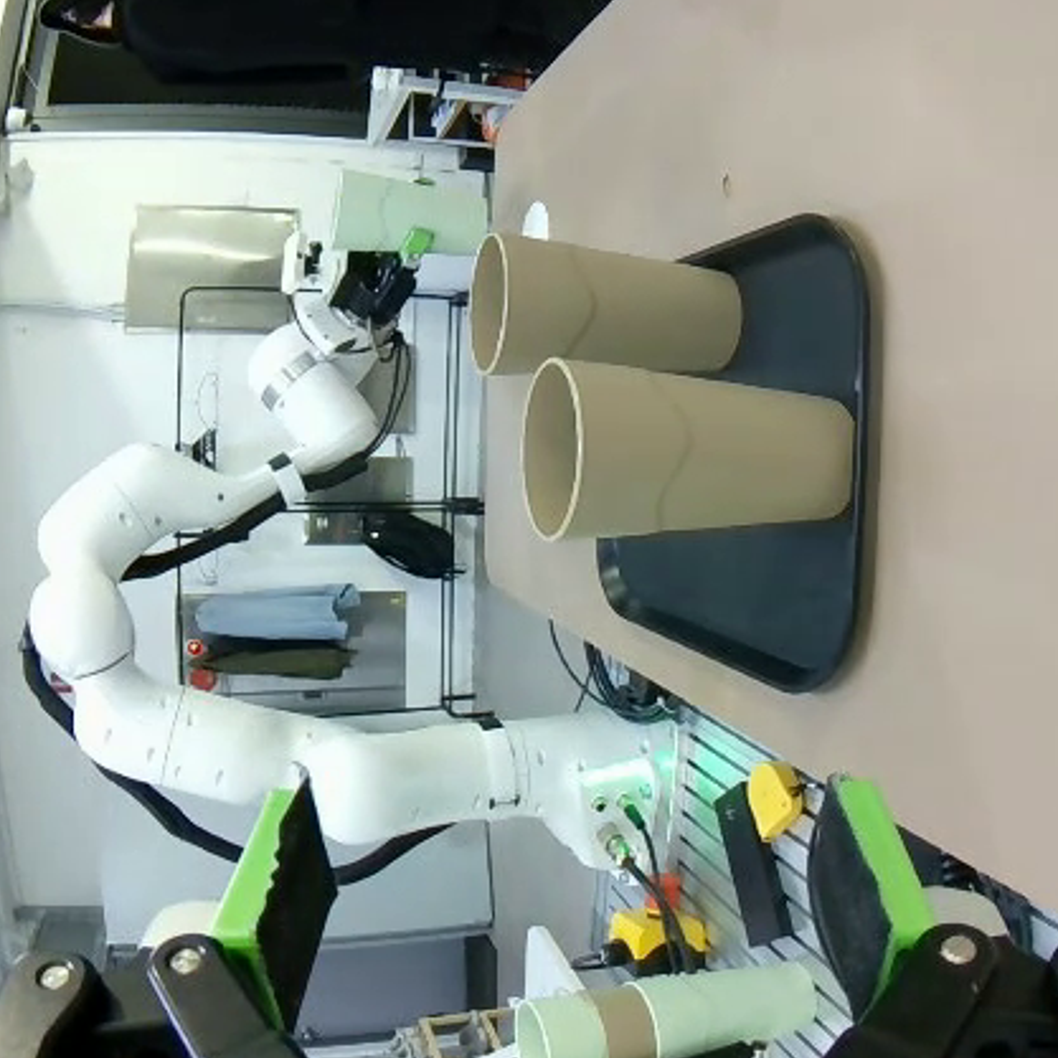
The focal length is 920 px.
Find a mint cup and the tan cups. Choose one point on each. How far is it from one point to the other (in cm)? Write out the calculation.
Mint cup: at (666, 1028), depth: about 65.8 cm
Tan cups: at (627, 320), depth: about 53.1 cm
Offset in the image plane: about 51.4 cm
Depth offset = 65.8 - 53.1 = 12.7 cm
Total distance = sqrt(offset in the image plane^2 + depth offset^2) = sqrt(51.4^2 + 12.7^2) = 52.9 cm
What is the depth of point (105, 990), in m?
0.086
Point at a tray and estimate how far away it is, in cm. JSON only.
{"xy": [803, 549], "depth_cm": 50.5}
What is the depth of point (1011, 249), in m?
0.347
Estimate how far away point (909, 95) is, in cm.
39.5
